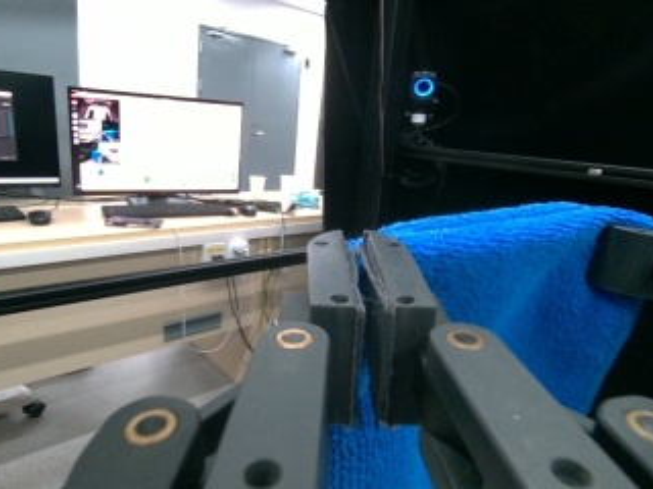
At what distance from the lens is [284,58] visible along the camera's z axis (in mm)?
5303

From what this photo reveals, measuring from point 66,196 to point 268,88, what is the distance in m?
4.04

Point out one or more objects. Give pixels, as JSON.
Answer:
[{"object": "towel", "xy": [529, 296]}]

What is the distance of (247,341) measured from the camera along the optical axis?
168.9 cm

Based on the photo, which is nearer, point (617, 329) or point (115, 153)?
point (617, 329)

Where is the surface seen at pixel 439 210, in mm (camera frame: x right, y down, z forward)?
(366, -109, 1453)

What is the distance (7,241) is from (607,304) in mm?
1308

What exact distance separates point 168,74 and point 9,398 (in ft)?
12.19

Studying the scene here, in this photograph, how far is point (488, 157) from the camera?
121.9 centimetres

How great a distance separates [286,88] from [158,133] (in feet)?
13.54

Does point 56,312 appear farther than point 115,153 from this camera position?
No

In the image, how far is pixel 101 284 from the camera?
3.059 ft

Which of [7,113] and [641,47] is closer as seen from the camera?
[641,47]

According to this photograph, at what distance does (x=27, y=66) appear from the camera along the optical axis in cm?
151.8

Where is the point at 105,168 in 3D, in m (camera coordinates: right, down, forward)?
(-0.776, -0.268, 1.515)

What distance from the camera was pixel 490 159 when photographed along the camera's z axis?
121.5 centimetres

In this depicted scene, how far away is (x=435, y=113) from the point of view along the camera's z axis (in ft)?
4.58

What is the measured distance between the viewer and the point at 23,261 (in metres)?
1.08
